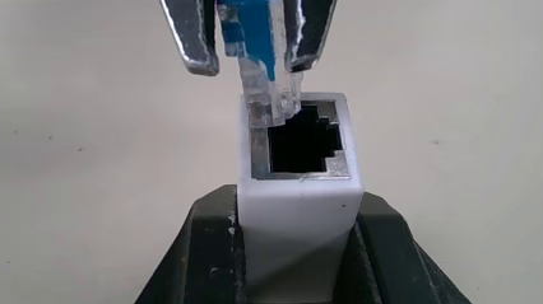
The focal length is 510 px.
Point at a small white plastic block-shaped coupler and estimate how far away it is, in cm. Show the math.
Location: (301, 191)
Endpoints: (237, 198), (361, 198)
Apparent size = 361 - 237 = 124 px
True size: about 1.8 cm
Distance = focal length * true size / apparent size = 510 * 1.8 / 124 = 7.4 cm
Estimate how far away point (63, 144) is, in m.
0.117
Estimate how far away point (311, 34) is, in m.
0.064
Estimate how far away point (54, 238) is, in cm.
10.3
